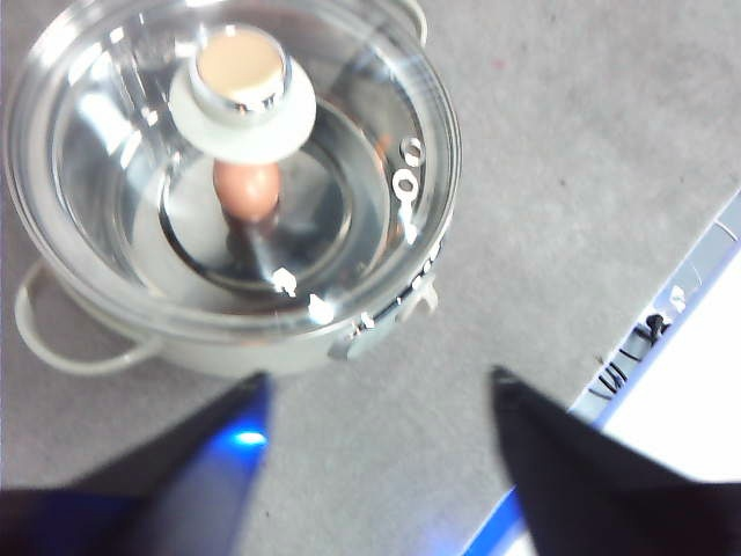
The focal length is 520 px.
Prompt: how far is the hand from the egg at (246, 191) at the finger tips
Answer in millimetres.
Response: Around 229 mm to the egg at (246, 191).

Prompt: how far do my fingers have to go to hit the lid at (349, 139), each way
Answer in millimetres.
Response: Go 23 mm to the left, 31 mm up and 293 mm forward.

Prompt: Is the pot at (175, 342) positioned to the left or right of the gripper in this frame?
Response: The pot at (175, 342)? left.

